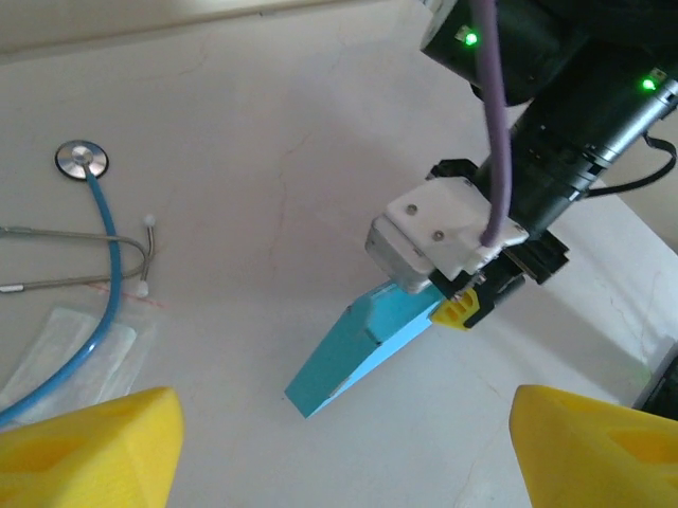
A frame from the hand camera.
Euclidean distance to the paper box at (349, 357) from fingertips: 6.3 in
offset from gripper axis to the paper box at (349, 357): 0.1 in to the right, then 3.7 in down
